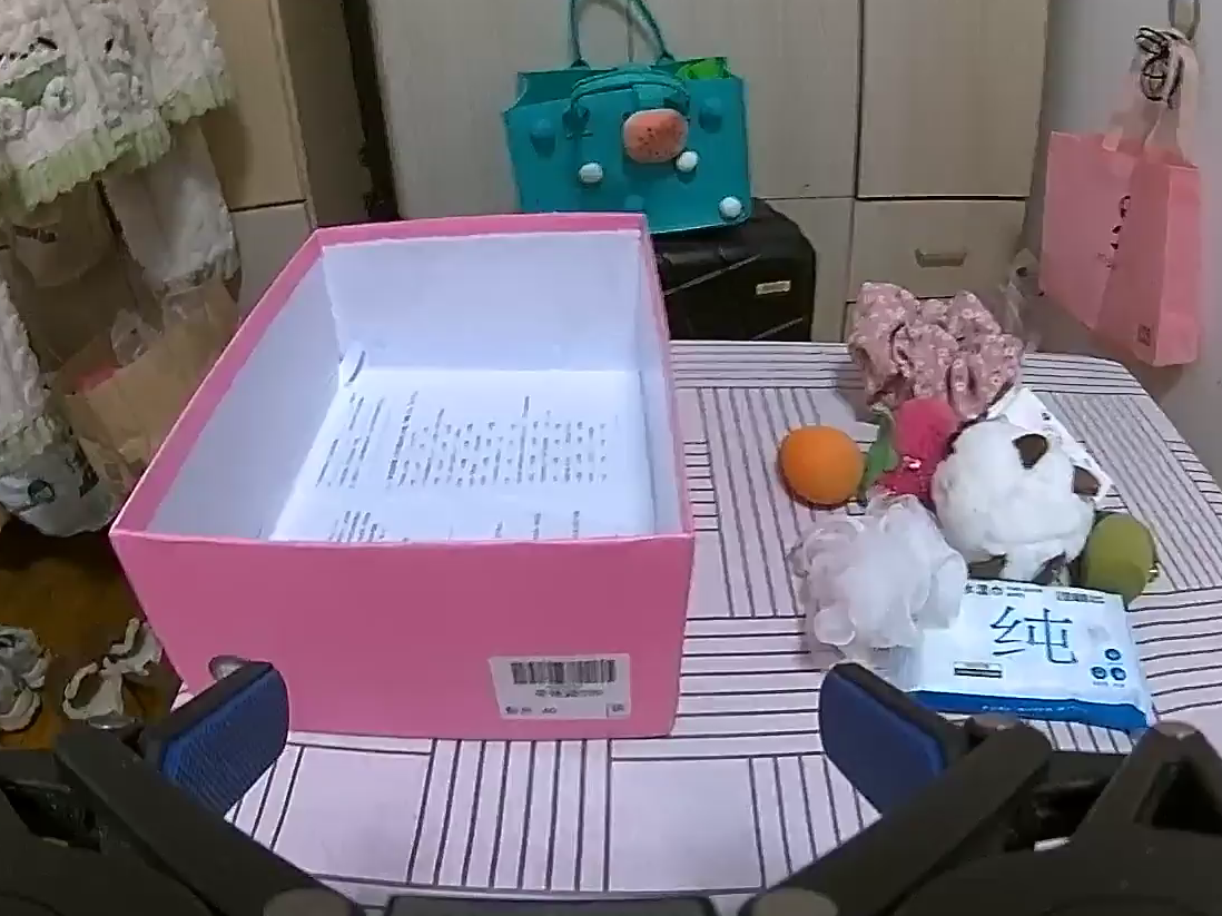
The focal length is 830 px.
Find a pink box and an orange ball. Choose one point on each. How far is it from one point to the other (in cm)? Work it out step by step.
Pink box: pixel (421, 495), depth: about 44.5 cm
Orange ball: pixel (823, 465), depth: about 40.8 cm
Difference in the image plane: about 20.9 cm
Depth difference = 44.5 - 40.8 = 3.7 cm
Straight-line distance = sqrt(difference in the image plane^2 + depth difference^2) = sqrt(20.9^2 + 3.7^2) = 21.2 cm
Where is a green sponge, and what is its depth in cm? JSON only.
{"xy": [1120, 560], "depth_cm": 33.1}
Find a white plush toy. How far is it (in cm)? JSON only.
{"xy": [1014, 505], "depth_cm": 33.2}
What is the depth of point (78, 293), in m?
1.27
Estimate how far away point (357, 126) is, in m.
1.35
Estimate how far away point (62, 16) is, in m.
0.76
